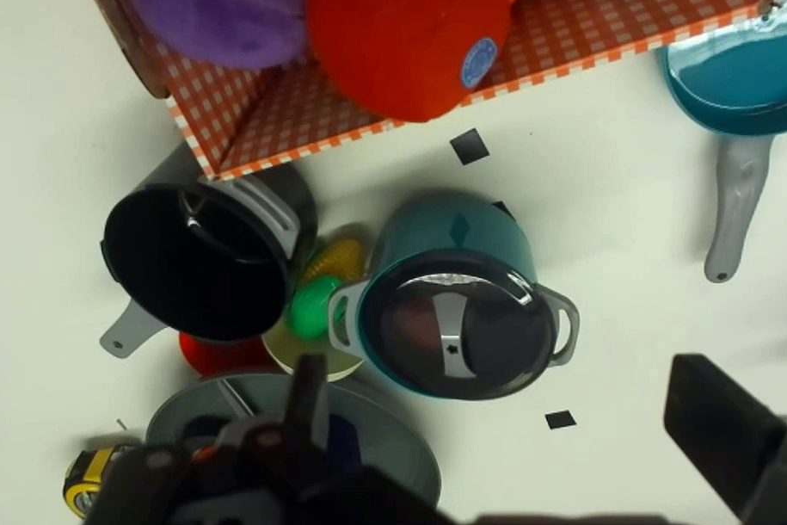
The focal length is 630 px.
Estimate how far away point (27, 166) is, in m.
0.44
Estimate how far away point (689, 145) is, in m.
0.38
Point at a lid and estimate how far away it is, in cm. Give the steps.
Location: (455, 316)
Edges: (359, 325), (555, 325)
Apparent span = 555 − 359 = 196 px
True span ≈ 11.4 cm
Distance from the camera = focal length × true span ÷ apparent span = 630 × 11.4 ÷ 196 = 36.6 cm
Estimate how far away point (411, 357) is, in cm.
38.6
